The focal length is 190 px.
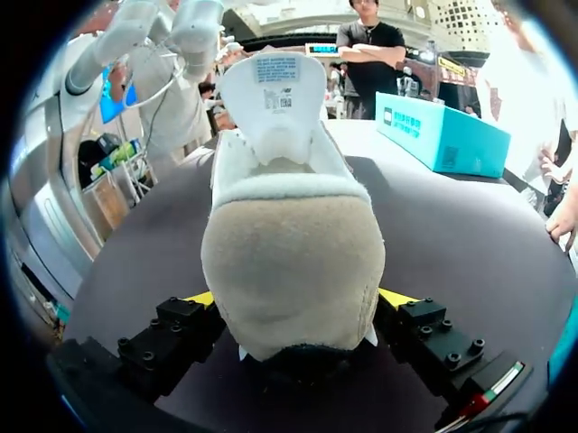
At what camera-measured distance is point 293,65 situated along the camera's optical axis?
0.10 metres

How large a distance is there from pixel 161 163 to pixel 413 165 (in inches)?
38.33

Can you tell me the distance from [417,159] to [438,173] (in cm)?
7.4

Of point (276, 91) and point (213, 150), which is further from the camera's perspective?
point (213, 150)

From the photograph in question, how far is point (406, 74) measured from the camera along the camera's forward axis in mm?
3000

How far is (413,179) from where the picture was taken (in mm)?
289

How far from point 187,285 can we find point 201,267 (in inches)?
1.01

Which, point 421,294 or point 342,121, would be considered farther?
point 342,121

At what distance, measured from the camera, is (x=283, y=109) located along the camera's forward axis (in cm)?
13.9

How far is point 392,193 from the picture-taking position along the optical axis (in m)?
0.26

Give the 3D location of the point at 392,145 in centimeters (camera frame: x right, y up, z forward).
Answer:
(24.4, 20.5, 44.1)

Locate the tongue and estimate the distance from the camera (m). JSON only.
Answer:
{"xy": [274, 89], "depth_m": 0.123}

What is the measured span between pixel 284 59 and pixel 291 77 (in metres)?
0.02

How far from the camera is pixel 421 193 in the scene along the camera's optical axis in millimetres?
252

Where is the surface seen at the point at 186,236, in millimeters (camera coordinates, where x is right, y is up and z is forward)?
(-148, -19, 212)

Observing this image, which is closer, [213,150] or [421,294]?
[421,294]

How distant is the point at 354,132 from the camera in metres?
0.55

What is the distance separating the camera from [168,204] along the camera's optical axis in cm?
28.4
